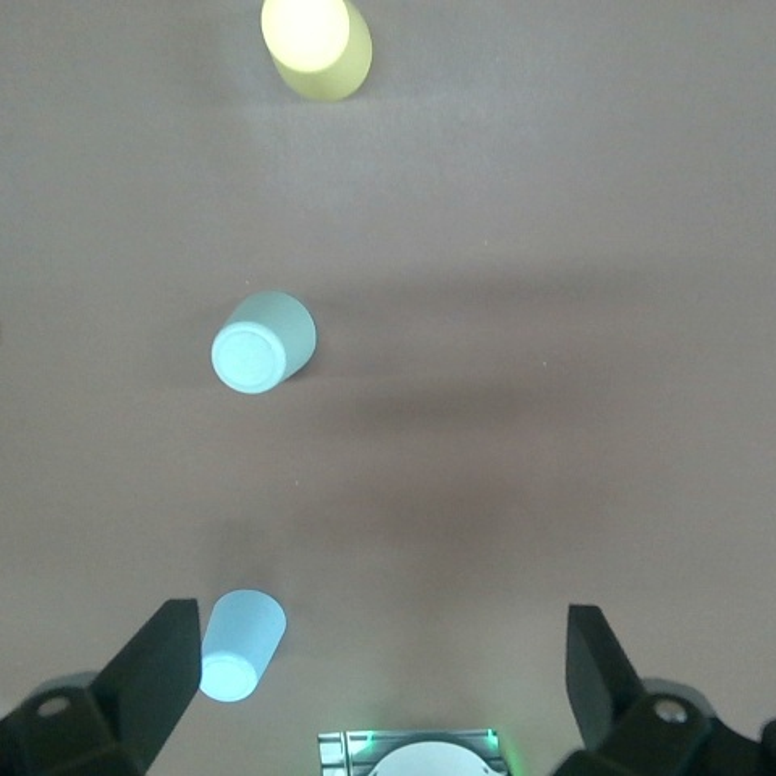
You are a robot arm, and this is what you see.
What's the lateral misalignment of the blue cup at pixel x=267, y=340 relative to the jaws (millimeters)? 107 millimeters left, roughly.
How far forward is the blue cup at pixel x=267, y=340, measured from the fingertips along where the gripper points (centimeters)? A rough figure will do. 31 centimeters.
